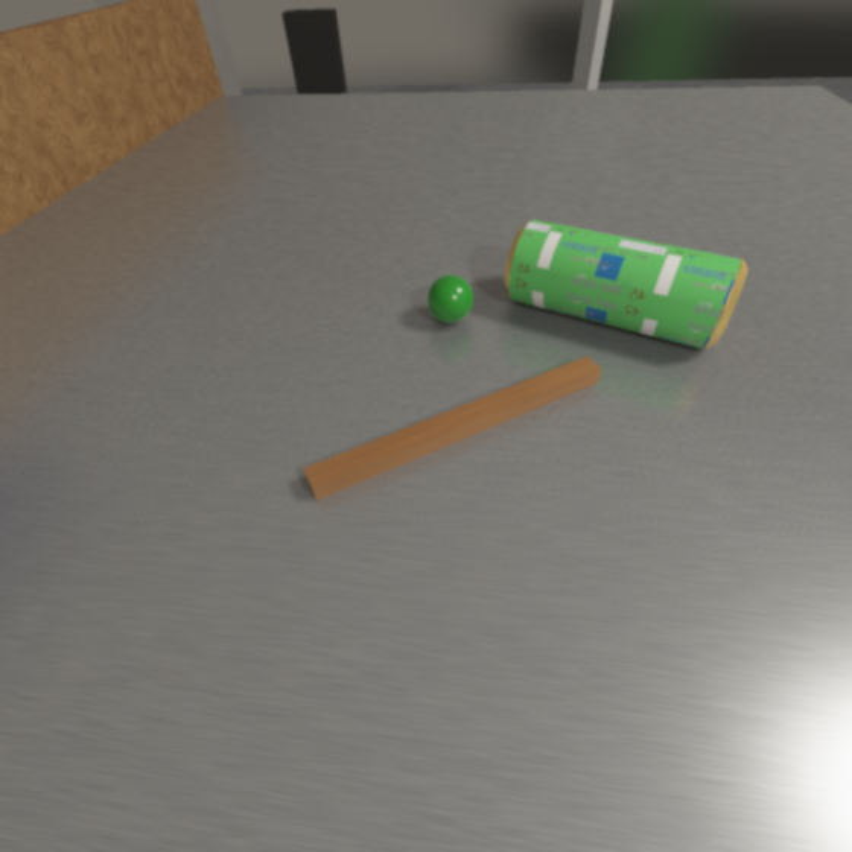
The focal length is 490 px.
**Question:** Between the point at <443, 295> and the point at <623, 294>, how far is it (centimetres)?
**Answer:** 10.8

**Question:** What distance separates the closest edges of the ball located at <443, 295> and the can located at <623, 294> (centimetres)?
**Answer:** 2.3

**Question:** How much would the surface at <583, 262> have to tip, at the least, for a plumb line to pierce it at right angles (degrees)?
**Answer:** 46

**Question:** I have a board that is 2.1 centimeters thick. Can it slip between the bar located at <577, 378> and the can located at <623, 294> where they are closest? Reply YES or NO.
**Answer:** YES.

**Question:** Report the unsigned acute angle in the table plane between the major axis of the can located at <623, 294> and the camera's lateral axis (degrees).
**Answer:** 30

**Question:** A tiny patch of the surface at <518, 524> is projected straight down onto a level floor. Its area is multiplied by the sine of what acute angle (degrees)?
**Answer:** 90

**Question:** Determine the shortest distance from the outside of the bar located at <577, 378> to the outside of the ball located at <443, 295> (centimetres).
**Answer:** 7.3

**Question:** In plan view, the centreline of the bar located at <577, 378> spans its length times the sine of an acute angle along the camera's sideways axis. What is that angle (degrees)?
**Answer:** 66

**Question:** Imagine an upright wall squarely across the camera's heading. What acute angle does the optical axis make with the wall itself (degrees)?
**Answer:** 43

